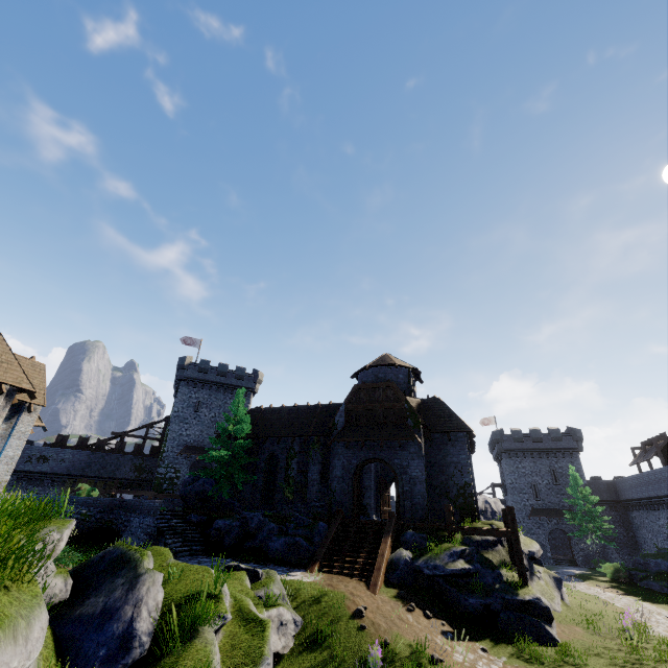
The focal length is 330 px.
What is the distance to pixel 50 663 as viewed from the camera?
5379 millimetres

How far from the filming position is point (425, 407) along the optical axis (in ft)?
88.1

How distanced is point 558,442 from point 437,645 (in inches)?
1875

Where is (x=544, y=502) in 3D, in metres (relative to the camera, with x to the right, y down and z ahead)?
(29.24, 23.44, 46.44)

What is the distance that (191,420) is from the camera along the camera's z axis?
144 ft

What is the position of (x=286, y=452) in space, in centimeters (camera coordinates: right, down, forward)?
(-399, 995, 2805)

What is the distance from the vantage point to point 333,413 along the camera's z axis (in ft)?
95.5

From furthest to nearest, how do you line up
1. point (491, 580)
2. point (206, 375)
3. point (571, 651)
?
1. point (206, 375)
2. point (491, 580)
3. point (571, 651)

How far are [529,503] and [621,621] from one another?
35.7 m

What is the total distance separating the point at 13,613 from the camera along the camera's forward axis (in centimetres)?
378

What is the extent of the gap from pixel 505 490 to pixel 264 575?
50.3m

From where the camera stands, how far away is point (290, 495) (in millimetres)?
26031

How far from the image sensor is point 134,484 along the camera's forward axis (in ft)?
132

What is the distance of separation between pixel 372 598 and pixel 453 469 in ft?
41.3

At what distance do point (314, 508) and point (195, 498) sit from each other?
8884 millimetres

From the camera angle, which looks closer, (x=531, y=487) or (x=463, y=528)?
(x=463, y=528)

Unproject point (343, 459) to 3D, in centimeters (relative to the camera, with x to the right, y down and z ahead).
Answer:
(69, 874, 2322)

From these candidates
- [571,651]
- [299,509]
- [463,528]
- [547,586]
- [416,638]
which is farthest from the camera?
[299,509]

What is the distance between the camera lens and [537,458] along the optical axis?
49031 millimetres

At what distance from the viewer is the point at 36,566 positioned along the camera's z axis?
4496 millimetres

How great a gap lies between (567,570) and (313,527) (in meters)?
35.6

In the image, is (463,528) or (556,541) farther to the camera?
(556,541)
